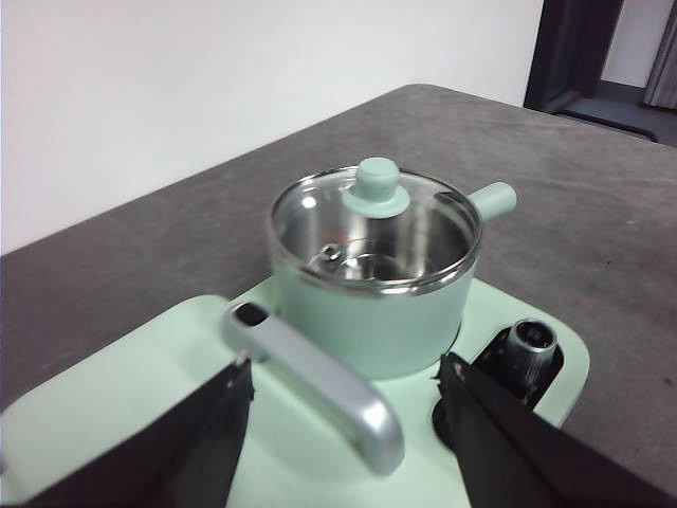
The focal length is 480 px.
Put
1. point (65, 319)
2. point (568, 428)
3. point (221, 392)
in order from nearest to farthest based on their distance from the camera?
point (221, 392) < point (568, 428) < point (65, 319)

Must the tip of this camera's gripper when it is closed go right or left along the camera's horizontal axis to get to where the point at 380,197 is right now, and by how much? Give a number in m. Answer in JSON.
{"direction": "right", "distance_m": 0.023}

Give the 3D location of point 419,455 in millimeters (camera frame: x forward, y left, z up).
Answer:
(270, -41, -113)

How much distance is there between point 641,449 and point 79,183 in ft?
2.118

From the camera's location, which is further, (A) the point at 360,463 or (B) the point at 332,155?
(B) the point at 332,155

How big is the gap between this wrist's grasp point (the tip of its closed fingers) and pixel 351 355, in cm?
21.8

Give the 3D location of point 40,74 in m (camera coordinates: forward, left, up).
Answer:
(0.517, 0.329, 0.194)

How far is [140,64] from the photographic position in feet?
1.946

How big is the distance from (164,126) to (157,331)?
397mm

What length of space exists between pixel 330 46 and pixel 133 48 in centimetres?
35.3

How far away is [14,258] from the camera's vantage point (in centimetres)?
55.7

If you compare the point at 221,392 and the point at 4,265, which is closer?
the point at 221,392

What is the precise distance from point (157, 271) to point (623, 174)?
65.9 cm

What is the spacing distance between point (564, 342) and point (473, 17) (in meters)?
0.990

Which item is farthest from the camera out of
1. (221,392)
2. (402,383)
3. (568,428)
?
(568,428)

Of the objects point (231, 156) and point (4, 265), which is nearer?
point (4, 265)

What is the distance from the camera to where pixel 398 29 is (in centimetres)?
94.2

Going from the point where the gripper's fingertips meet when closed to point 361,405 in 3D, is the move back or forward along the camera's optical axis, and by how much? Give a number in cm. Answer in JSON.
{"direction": "forward", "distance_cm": 13.1}

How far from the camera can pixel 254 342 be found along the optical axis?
11.63 inches

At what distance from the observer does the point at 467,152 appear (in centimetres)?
77.1

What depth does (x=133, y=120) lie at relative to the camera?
61.7cm

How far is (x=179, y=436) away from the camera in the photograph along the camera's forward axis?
0.083 metres

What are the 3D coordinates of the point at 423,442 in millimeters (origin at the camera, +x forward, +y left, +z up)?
(309, -49, -121)

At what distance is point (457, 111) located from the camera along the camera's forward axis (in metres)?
0.908

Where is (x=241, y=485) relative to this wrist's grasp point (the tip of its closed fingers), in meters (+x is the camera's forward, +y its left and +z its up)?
(0.133, 0.057, -0.093)

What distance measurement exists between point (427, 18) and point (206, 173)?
59.7 centimetres

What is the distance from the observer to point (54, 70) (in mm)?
525
